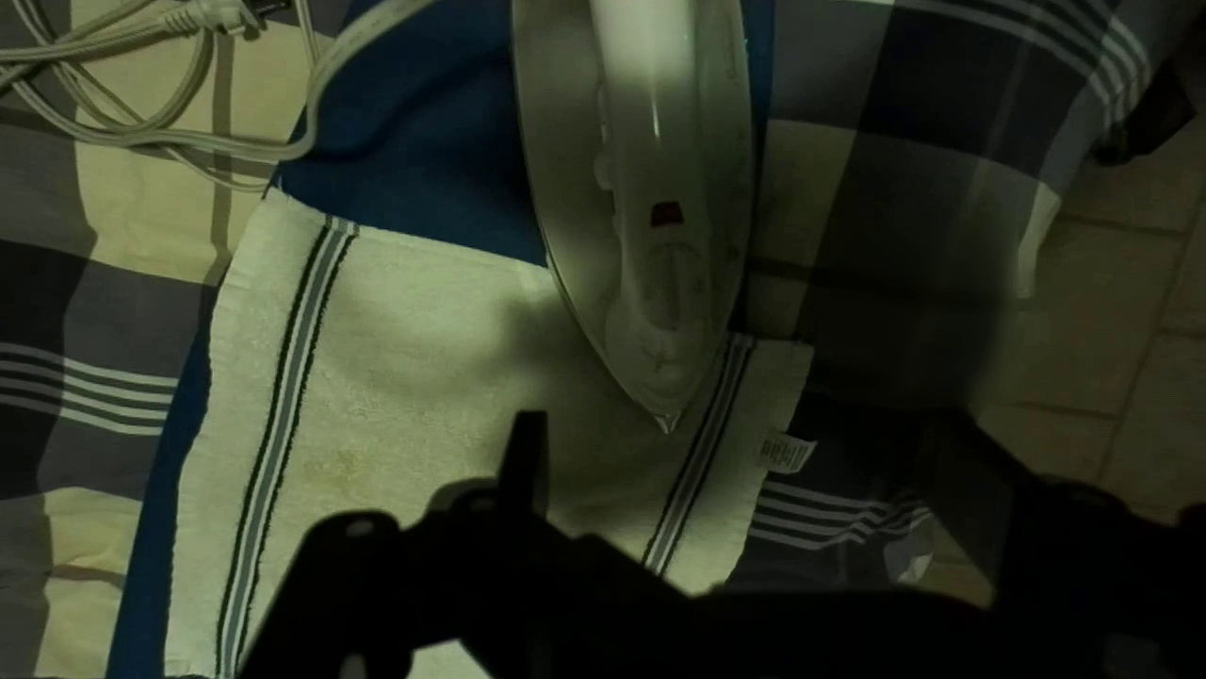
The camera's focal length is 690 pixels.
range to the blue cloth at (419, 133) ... 354 millimeters
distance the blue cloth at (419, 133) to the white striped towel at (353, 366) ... 131 millimeters
